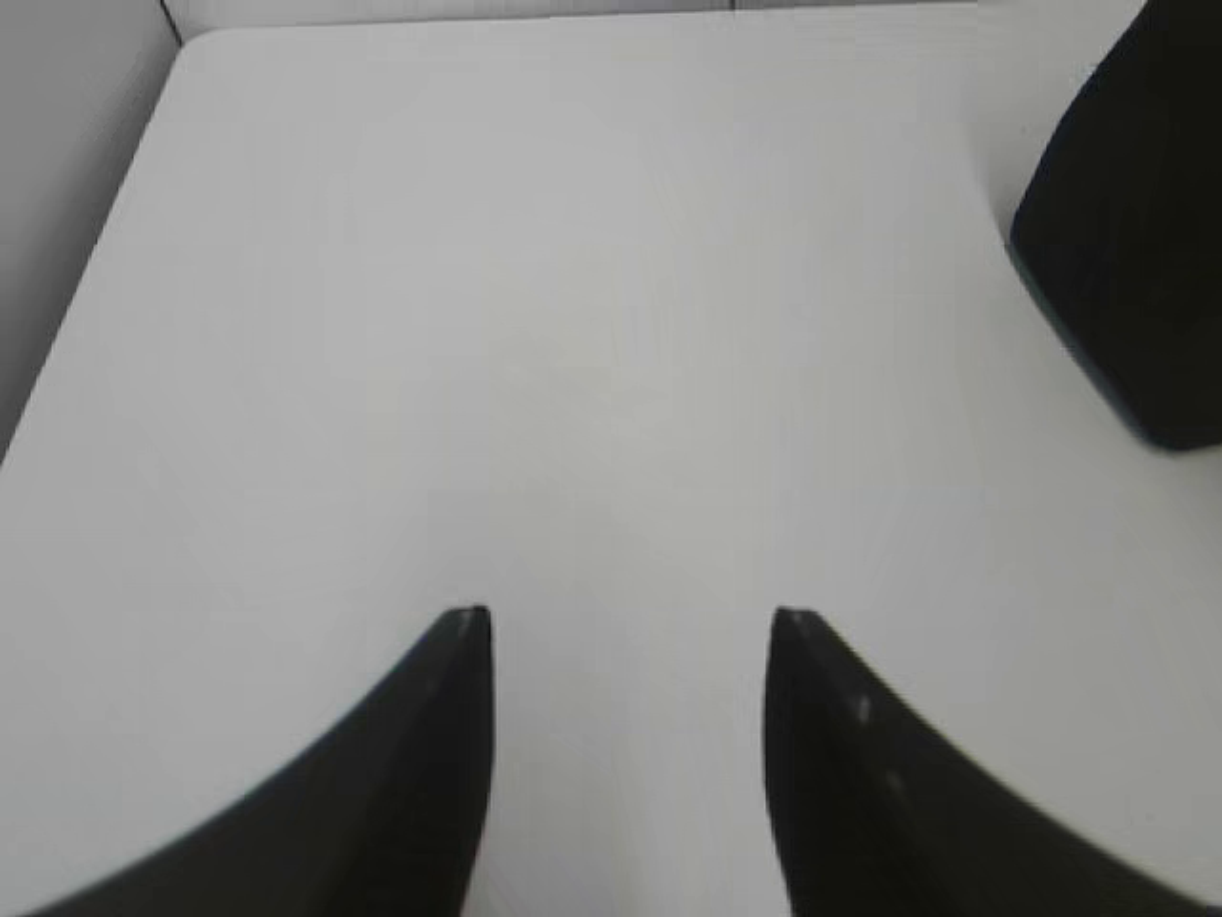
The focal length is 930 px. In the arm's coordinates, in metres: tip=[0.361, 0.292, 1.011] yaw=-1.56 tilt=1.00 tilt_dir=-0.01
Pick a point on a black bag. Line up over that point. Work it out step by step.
Black bag: at (1131, 251)
Going straight down, the gripper lands: below the image
Error right in the image ≈ 0.200 m
Error up in the image ≈ 0.232 m
Image right, in the arm's axes = (cos(yaw), sin(yaw)) = (cos(-1.56), sin(-1.56)) = (0.011, -1.000)
Image up, in the arm's axes = (-sin(yaw), cos(yaw)) = (1.000, 0.011)
Move = error right × image right + error up × image up = 0.200 × (0.011, -1.000) + 0.232 × (1.000, 0.011) = (0.234, -0.197) m
New position = tip + move = (0.361, 0.292) + (0.234, -0.197) = (0.595, 0.095) m
Length of the move = √(0.234² + (-0.197)²) = 0.306 m
Lined up before moving (within 0.02 m)? 0.306 ≥ 0.02, so no
